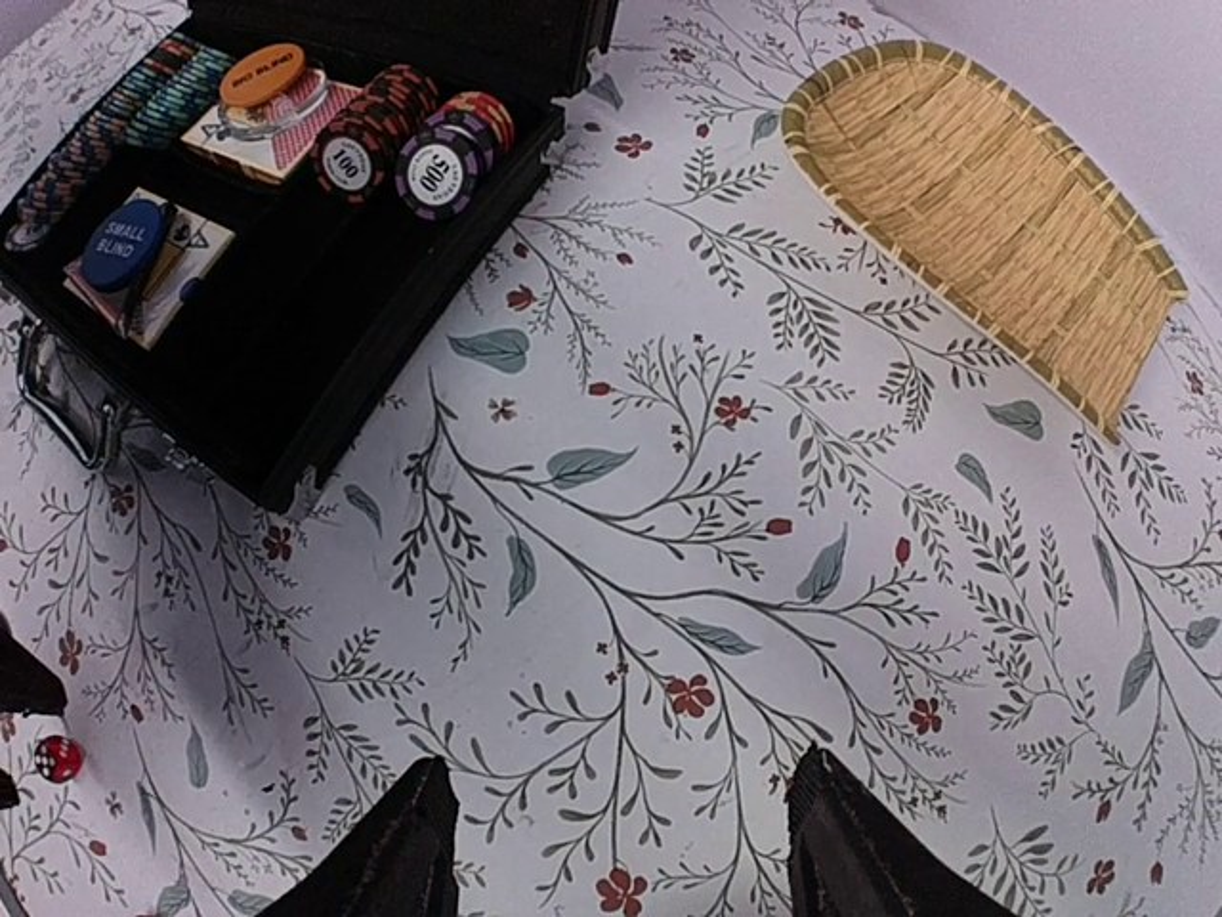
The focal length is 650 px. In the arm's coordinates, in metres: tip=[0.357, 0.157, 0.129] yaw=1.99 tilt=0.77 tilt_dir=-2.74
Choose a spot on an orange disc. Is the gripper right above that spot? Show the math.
Orange disc: pixel (273, 67)
Going straight down, the gripper lands at: (615, 724)
Offset right in the picture ≈ -0.169 m
Offset up in the picture ≈ 0.294 m
Picture right, in the arm's axes = (cos(yaw), sin(yaw)) = (cos(1.99), sin(1.99)) = (-0.407, 0.913)
Picture up, in the arm's axes = (-sin(yaw), cos(yaw)) = (-0.913, -0.407)
Move = offset right * picture right + offset up * picture up = -0.169 * (-0.407, 0.913) + 0.294 * (-0.913, -0.407) = (-0.200, -0.274) m
Target = tip + move = (0.357, 0.157) + (-0.200, -0.274) = (0.157, -0.117) m
Distance to move = sqrt((-0.200)^2 + (-0.274)^2) = 0.339 m
Lined up (within 0.02 m)? 0.339 >= 0.02, so no
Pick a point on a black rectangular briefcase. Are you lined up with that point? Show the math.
Black rectangular briefcase: pixel (270, 371)
Going straight down, the gripper lands at: (615, 724)
Offset right in the picture ≈ -0.135 m
Offset up in the picture ≈ 0.128 m
Picture right, in the arm's axes = (cos(yaw), sin(yaw)) = (cos(1.99), sin(1.99)) = (-0.407, 0.913)
Picture up, in the arm's axes = (-sin(yaw), cos(yaw)) = (-0.913, -0.407)
Move = offset right * picture right + offset up * picture up = -0.135 * (-0.407, 0.913) + 0.128 * (-0.913, -0.407) = (-0.062, -0.175) m
Target = tip + move = (0.357, 0.157) + (-0.062, -0.175) = (0.295, -0.018) m
Distance to move = sqrt((-0.062)^2 + (-0.175)^2) = 0.186 m
Lined up (within 0.02 m)? 0.186 >= 0.02, so no
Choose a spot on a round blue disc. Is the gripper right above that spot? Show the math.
Round blue disc: pixel (128, 237)
Going straight down, the gripper lands at: (615, 724)
Offset right in the picture ≈ -0.218 m
Offset up in the picture ≈ 0.190 m
Picture right, in the arm's axes = (cos(yaw), sin(yaw)) = (cos(1.99), sin(1.99)) = (-0.407, 0.913)
Picture up, in the arm's axes = (-sin(yaw), cos(yaw)) = (-0.913, -0.407)
Move = offset right * picture right + offset up * picture up = -0.218 * (-0.407, 0.913) + 0.190 * (-0.913, -0.407) = (-0.085, -0.276) m
Target = tip + move = (0.357, 0.157) + (-0.085, -0.276) = (0.272, -0.119) m
Distance to move = sqrt((-0.085)^2 + (-0.276)^2) = 0.289 m
Lined up (within 0.02 m)? 0.289 >= 0.02, so no
